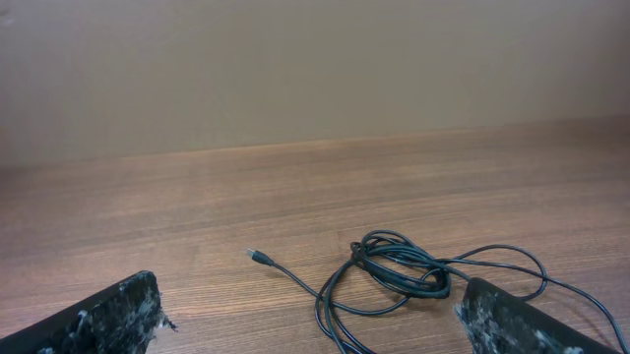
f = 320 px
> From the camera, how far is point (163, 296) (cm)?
In this image, the depth of point (163, 296) is roughly 31.0 centimetres.
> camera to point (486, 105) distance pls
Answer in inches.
Looking through the camera, point (486, 105) is about 25.5 inches away.
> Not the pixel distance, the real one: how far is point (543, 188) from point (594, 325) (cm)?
Measured point to point, point (543, 188) and point (594, 325) are 23.5 centimetres apart.
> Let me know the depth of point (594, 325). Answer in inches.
Looking through the camera, point (594, 325) is about 10.5 inches away.
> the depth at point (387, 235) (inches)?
Along the camera's viewing axis, point (387, 235) is 14.8 inches out.
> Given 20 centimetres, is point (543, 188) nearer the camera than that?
No.
